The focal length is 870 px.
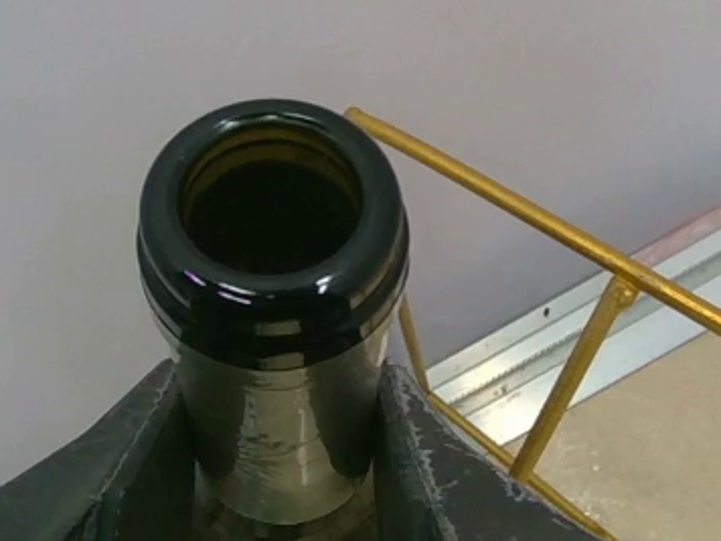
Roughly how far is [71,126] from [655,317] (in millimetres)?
280

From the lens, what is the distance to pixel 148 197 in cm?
8.8

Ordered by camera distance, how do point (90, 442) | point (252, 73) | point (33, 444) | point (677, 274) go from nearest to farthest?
point (90, 442) < point (252, 73) < point (33, 444) < point (677, 274)

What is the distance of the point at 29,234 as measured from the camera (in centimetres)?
24.1

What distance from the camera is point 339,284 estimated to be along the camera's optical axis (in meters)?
0.09

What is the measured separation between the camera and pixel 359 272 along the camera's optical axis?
0.09 meters

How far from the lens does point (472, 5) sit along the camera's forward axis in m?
0.25

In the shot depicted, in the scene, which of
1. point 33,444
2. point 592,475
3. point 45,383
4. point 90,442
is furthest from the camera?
point 592,475

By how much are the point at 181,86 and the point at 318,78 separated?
0.137 ft

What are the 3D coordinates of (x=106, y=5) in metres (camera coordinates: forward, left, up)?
(0.195, 0.059, 0.061)

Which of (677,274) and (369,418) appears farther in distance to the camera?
(677,274)

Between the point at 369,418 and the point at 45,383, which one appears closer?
the point at 369,418

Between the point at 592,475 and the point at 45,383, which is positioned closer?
the point at 45,383

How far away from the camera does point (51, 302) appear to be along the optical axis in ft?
0.88

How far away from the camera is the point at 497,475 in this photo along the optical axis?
0.310 feet

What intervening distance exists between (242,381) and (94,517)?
0.80 inches

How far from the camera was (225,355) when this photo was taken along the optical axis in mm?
90

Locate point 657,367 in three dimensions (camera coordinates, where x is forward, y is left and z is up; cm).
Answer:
(38.2, -12.8, -4.2)

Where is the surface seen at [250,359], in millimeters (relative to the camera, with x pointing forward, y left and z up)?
(90, 12, -9)

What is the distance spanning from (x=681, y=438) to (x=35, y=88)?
28.9 centimetres

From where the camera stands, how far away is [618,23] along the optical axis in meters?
0.29

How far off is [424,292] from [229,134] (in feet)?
0.92

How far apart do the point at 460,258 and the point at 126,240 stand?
150mm
